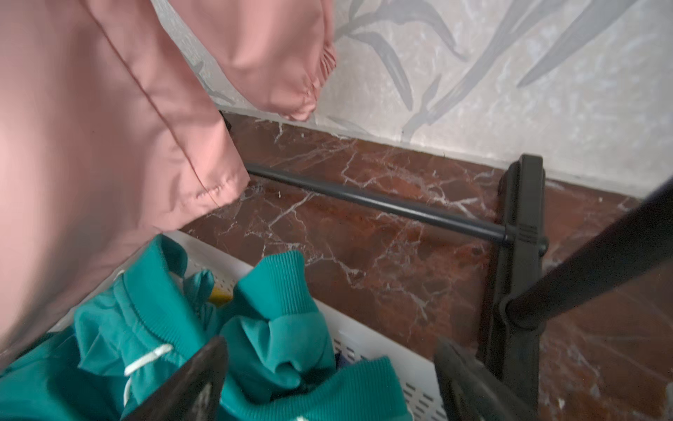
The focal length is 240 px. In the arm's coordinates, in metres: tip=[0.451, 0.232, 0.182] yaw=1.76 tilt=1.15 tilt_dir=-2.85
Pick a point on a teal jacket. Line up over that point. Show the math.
Teal jacket: pixel (255, 328)
Spot straight below the gripper: (348, 366)
Error right in the image ≈ -0.057 m
Error up in the image ≈ 0.019 m
Image right, in the arm's axes = (cos(yaw), sin(yaw)) = (cos(1.76), sin(1.76)) = (-0.188, 0.982)
Image up, in the arm's axes = (-sin(yaw), cos(yaw)) = (-0.982, -0.188)
Move = error right * image right + error up * image up = -0.057 * (-0.188, 0.982) + 0.019 * (-0.982, -0.188) = (-0.008, -0.060) m
New position = tip + move = (0.451, 0.232) + (-0.008, -0.060) = (0.443, 0.172) m
Length of the move = sqrt((-0.008)^2 + (-0.060)^2) = 0.061 m
Lined up before moving (within 0.02 m)? 0.061 >= 0.02, so no
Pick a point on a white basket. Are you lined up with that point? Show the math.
White basket: pixel (382, 350)
Spot straight below the gripper: (348, 366)
Error right in the image ≈ 0.019 m
Error up in the image ≈ 0.010 m
Image right, in the arm's axes = (cos(yaw), sin(yaw)) = (cos(1.76), sin(1.76)) = (-0.188, 0.982)
Image up, in the arm's axes = (-sin(yaw), cos(yaw)) = (-0.982, -0.188)
Move = error right * image right + error up * image up = 0.019 * (-0.188, 0.982) + 0.010 * (-0.982, -0.188) = (-0.013, 0.017) m
New position = tip + move = (0.451, 0.232) + (-0.013, 0.017) = (0.438, 0.249) m
Length of the move = sqrt((-0.013)^2 + 0.017^2) = 0.021 m
Lined up (within 0.02 m)? 0.021 >= 0.02, so no
